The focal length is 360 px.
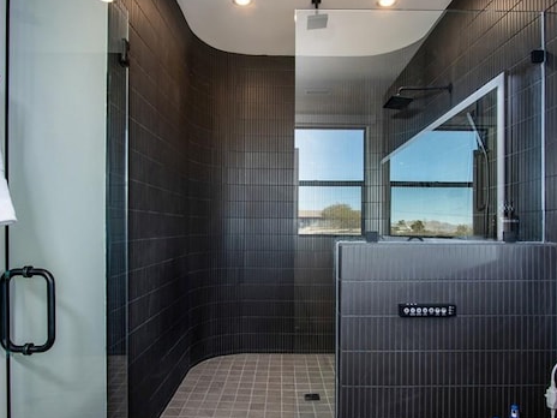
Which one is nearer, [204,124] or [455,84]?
[455,84]

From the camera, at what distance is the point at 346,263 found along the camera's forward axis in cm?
167

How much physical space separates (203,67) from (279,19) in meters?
0.90

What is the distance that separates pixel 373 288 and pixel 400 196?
0.68 m

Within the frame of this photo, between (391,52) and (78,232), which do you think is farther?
(391,52)

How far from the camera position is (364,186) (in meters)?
2.19

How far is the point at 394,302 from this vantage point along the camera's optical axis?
1.65 m

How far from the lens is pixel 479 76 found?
2.13 metres

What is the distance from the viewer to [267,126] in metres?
3.67

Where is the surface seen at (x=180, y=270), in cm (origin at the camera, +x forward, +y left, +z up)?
(298, 79, -51)

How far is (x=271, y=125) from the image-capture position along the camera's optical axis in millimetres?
3672

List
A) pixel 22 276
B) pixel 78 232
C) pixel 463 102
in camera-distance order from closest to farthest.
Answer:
1. pixel 22 276
2. pixel 78 232
3. pixel 463 102

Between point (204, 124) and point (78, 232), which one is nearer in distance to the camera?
point (78, 232)

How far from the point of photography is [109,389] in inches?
66.6

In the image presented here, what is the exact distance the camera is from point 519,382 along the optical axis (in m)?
1.61

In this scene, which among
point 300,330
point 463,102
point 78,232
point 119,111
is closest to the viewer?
point 78,232

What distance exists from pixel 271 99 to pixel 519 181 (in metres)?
2.46

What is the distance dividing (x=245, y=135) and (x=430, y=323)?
260 centimetres

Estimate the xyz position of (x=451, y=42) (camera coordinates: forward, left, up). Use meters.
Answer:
(2.26, -1.07, 1.02)

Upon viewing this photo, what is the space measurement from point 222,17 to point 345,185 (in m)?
1.87

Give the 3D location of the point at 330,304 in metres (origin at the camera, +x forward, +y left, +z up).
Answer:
(2.31, -0.34, -0.62)

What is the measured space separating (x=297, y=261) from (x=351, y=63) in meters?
1.42

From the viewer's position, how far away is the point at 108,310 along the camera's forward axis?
1.69 m
